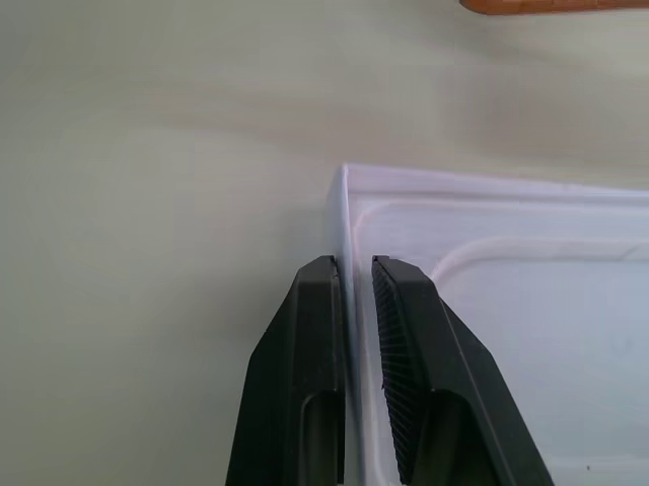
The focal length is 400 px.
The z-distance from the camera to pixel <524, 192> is 12.0 centimetres.
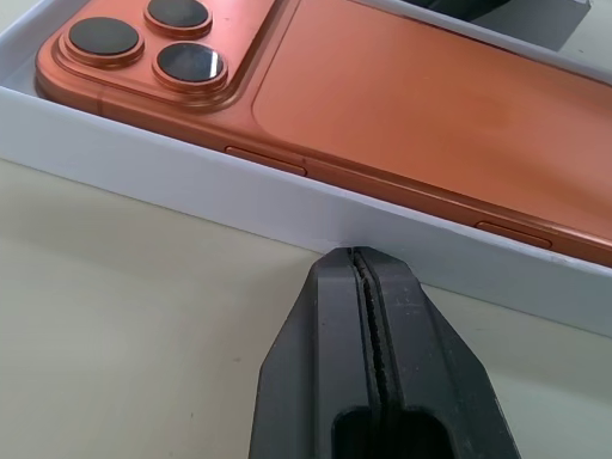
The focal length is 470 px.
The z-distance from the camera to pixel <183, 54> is 9.7 centimetres.
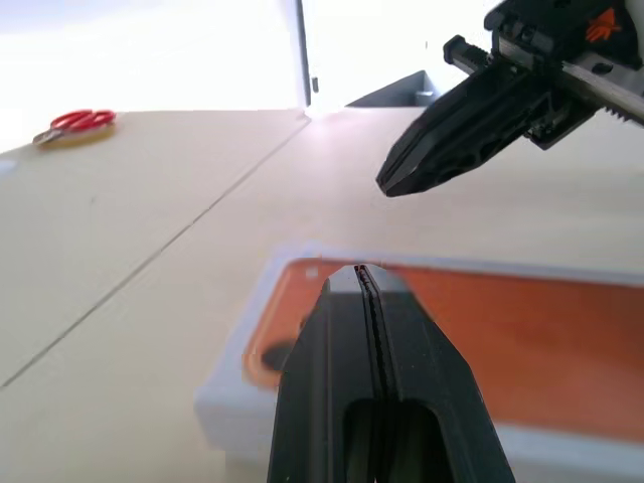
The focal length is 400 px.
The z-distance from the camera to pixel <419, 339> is 6.7 centimetres.
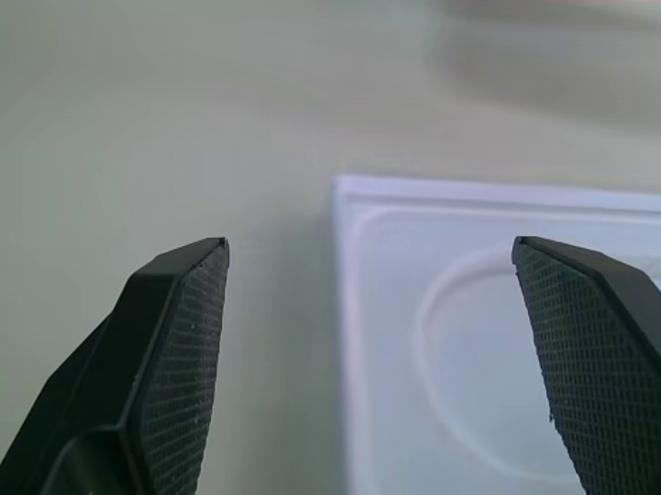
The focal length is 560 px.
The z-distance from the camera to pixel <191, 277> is 7.7 centimetres.
